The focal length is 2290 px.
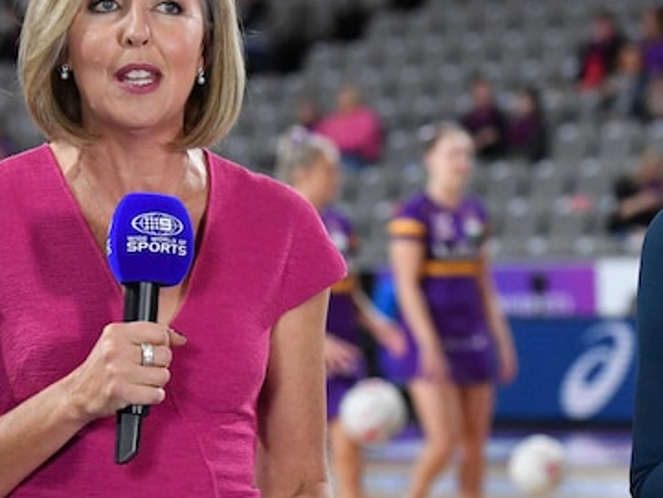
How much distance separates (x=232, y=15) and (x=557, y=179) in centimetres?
1673

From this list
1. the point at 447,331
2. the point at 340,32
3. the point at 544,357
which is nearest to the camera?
the point at 447,331

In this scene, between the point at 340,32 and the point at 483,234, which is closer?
the point at 483,234

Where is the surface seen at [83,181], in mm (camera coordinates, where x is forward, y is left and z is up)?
(3041, 326, 89)

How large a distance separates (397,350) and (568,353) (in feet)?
22.0

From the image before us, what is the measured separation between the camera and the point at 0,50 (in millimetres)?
27035

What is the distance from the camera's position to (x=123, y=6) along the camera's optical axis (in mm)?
2997

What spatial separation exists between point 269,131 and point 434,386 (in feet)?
42.3

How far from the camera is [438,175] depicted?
10597 mm

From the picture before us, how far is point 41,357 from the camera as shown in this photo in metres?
2.88

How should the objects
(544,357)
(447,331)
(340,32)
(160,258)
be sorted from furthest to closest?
(340,32) > (544,357) > (447,331) > (160,258)

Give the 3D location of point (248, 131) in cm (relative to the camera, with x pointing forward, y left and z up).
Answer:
(2354, 84, 120)

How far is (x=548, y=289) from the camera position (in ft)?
59.0

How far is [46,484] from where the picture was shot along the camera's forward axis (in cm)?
286

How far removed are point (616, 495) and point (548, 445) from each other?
1.70m

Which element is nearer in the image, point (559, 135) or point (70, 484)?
point (70, 484)

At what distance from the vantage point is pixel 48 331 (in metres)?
2.89

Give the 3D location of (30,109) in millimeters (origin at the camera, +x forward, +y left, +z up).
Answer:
(3049, 396, 183)

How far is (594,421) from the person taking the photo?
17.4 m

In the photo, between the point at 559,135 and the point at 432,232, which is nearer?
the point at 432,232

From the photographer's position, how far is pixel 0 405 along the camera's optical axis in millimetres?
2934

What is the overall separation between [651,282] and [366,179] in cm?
1792

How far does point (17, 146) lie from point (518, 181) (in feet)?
21.2
